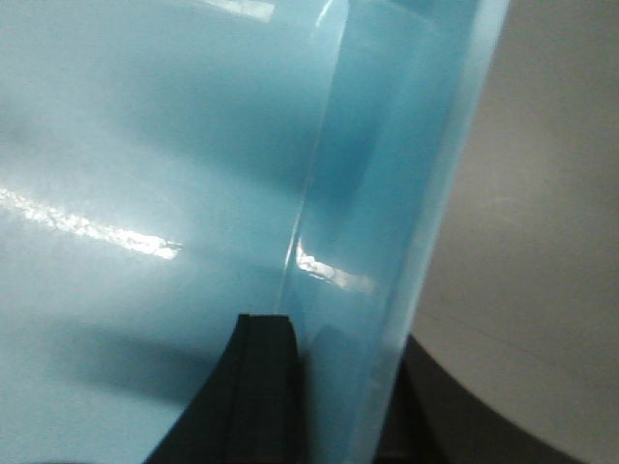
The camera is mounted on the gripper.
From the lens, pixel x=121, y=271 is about 16 centimetres away.
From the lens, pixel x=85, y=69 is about 15 centimetres away.
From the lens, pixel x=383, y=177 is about 10 centimetres away.
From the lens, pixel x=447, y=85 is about 8 centimetres away.
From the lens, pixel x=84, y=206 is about 15 centimetres away.
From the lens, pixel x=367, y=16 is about 15 centimetres away.
